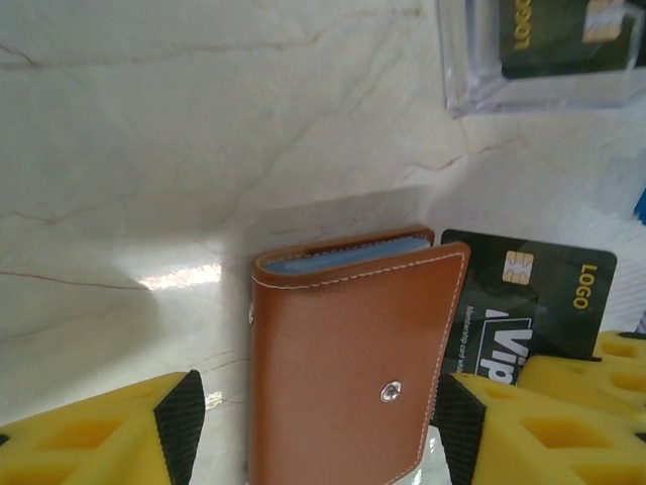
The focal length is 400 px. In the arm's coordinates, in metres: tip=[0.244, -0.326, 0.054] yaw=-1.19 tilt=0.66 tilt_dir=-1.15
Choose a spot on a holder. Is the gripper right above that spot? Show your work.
Holder: at (353, 354)
Going straight down, the gripper lands at: (274, 349)
Offset right in the picture ~ 0.025 m
Offset up in the picture ~ -0.012 m
Picture right, in the arm's axes = (cos(yaw), sin(yaw)) = (cos(-1.19), sin(-1.19)) = (0.372, -0.928)
Picture up, in the arm's axes = (-sin(yaw), cos(yaw)) = (0.928, 0.372)
Move = offset right * picture right + offset up * picture up = 0.025 * (0.372, -0.928) + (-0.012) * (0.928, 0.372) = (-0.002, -0.028) m
Goal = tip + move = (0.244, -0.326) + (-0.002, -0.028) = (0.242, -0.354) m
Length of the move = sqrt((-0.002)**2 + (-0.028)**2) = 0.028 m
Lined up (within 0.02 m)? 0.028 >= 0.02, so no
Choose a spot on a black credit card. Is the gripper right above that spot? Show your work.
Black credit card: at (535, 303)
Going straight down, the gripper lands at: (274, 349)
Offset right in the picture ~ 0.087 m
Offset up in the picture ~ -0.006 m (measured in the arm's xy plane; from this camera angle, the point appears above the landing spot)
Picture right, in the arm's axes = (cos(yaw), sin(yaw)) = (cos(-1.19), sin(-1.19)) = (0.372, -0.928)
Picture up, in the arm's axes = (-sin(yaw), cos(yaw)) = (0.928, 0.372)
Move = offset right * picture right + offset up * picture up = 0.087 * (0.372, -0.928) + (-0.006) * (0.928, 0.372) = (0.027, -0.083) m
Goal = tip + move = (0.244, -0.326) + (0.027, -0.083) = (0.271, -0.409) m
Length of the move = sqrt(0.027**2 + (-0.083)**2) = 0.087 m
Lined up (within 0.02 m)? 0.087 >= 0.02, so no
